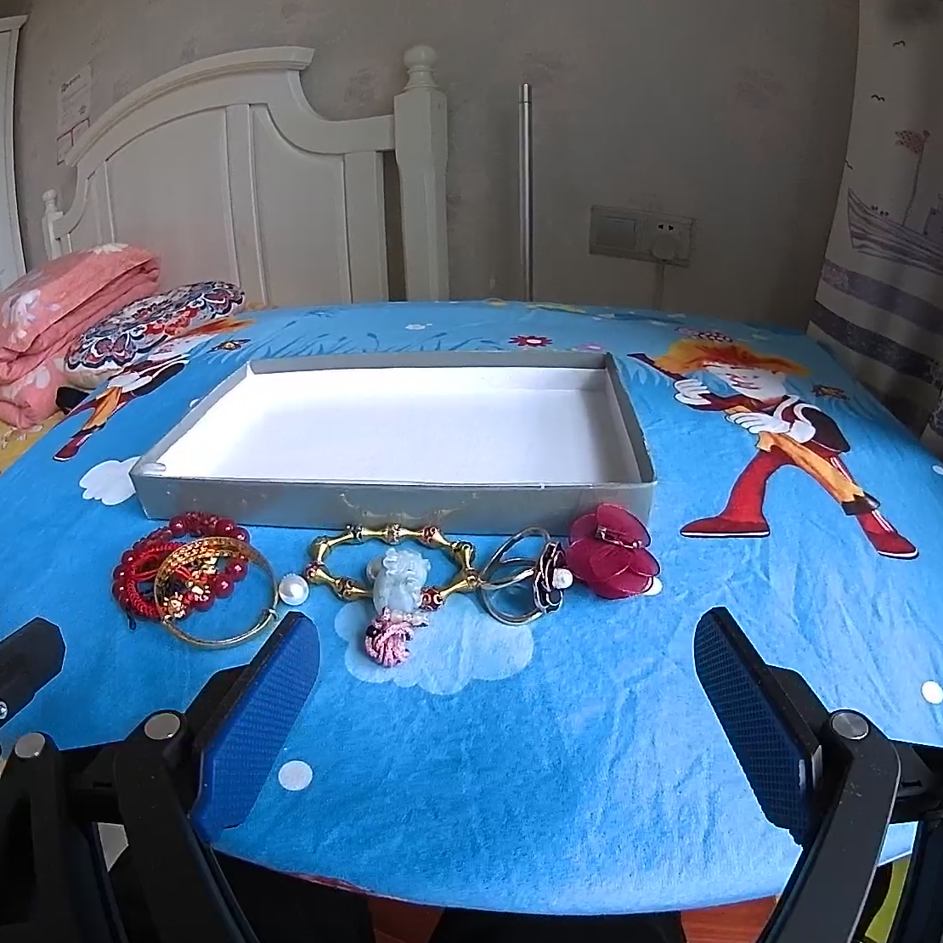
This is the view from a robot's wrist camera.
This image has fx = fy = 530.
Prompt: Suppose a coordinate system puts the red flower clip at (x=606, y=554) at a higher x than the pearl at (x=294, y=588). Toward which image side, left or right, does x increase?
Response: right

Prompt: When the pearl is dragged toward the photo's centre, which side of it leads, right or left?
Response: right

